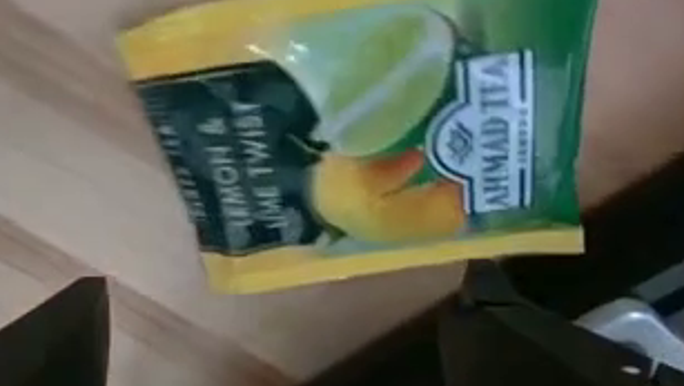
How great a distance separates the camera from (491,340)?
0.093 metres

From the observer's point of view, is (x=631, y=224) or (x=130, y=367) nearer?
(x=631, y=224)

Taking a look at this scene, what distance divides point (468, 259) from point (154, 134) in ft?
0.234

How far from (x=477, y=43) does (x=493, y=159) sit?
2.5 cm

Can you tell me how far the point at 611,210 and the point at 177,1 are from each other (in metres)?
0.095

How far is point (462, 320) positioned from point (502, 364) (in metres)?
0.011

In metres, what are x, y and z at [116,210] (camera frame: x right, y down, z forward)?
(-0.046, 0.004, 0.142)

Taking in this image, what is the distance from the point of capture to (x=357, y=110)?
0.427ft

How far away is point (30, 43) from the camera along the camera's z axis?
11.6cm

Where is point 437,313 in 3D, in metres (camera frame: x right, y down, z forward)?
(0.021, 0.028, 0.173)

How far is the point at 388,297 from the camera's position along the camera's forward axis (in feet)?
0.549

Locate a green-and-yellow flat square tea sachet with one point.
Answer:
[384,112]

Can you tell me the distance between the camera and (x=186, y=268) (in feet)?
0.509

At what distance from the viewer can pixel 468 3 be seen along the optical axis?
0.393ft

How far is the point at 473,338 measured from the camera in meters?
0.098

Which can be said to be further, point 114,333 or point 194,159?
point 114,333

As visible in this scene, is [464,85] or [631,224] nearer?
[464,85]

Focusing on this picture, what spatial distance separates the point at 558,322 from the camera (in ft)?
0.303
